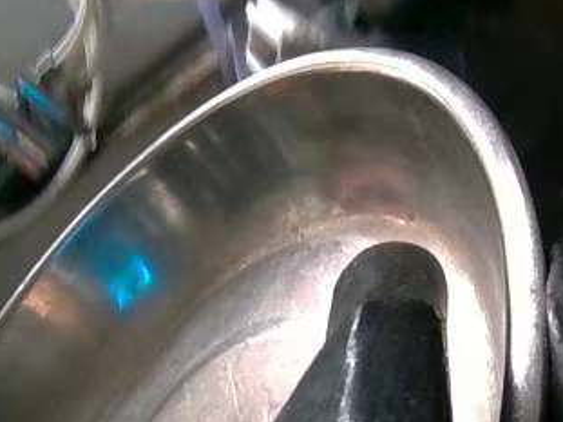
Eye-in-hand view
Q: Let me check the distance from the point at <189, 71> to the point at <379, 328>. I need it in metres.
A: approximately 0.428 metres
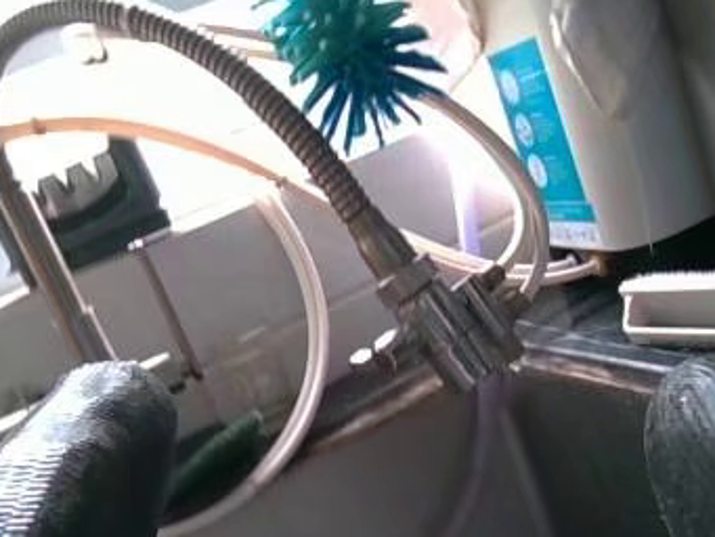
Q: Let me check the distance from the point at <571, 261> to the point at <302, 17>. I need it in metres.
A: approximately 0.227 metres
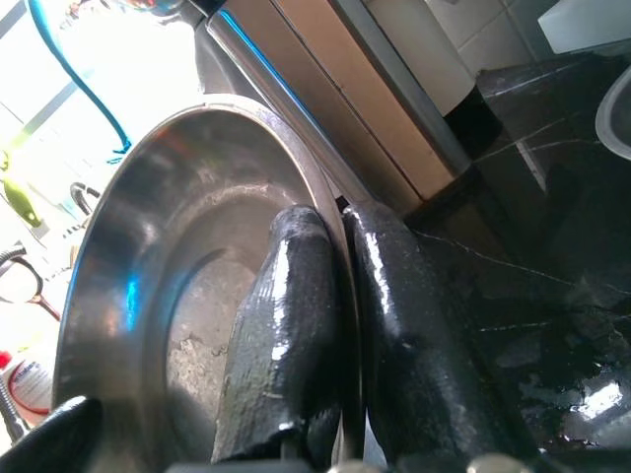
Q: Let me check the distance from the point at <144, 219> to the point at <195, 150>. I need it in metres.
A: approximately 0.056 metres
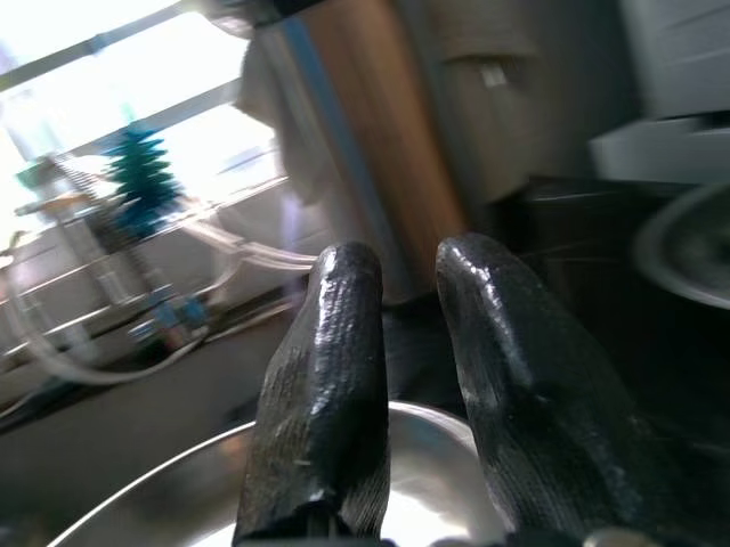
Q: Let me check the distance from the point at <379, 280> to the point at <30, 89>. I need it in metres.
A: approximately 0.668 metres
